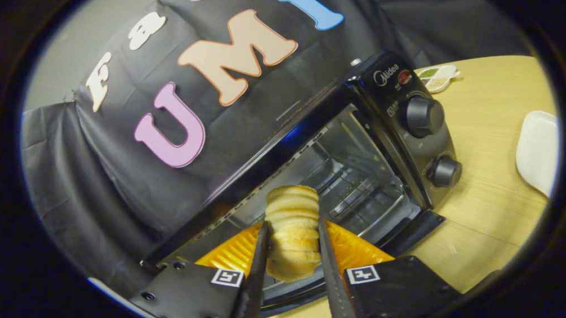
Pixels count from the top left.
- How far does the camera sit from point (216, 68)?
- 53 centimetres.
- What's the camera's distance to point (281, 45)?
- 52 centimetres.
- Need depth of point (310, 33) from the camera.
- 51 centimetres.
- What's the length of the vector from point (232, 63) to point (216, 68)?
- 6 centimetres.
- Find the depth of point (339, 236).
- 11 centimetres.
- What depth would a depth sensor at the camera report for point (289, 221)?
- 13 centimetres.
- Let me know the depth of point (210, 112).
- 59 centimetres.
